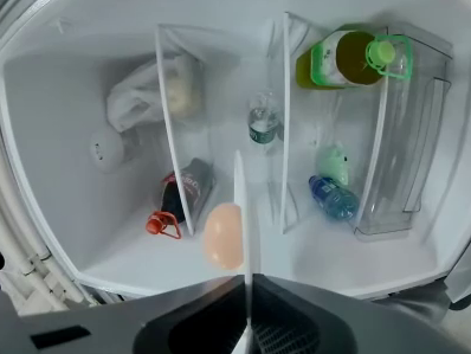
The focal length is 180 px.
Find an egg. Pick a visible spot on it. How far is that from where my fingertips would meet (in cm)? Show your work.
Where the fingertips would meet: at (239, 277), depth ≈ 10.7 cm
Egg: at (221, 237), depth ≈ 14.0 cm
Ahead = object depth - fingertip depth = 14.0 - 10.7 = 3.3 cm
Right of the fingertips ≈ -1.6 cm
Down from the fingertips ≈ -1.8 cm
Distance = sqrt(ahead^2 + right^2 + down^2) = sqrt(3.3^2 + (-1.6)^2 + (-1.8)^2) = 4.1 cm
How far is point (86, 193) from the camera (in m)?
0.307
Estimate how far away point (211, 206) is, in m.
0.491
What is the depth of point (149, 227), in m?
0.314
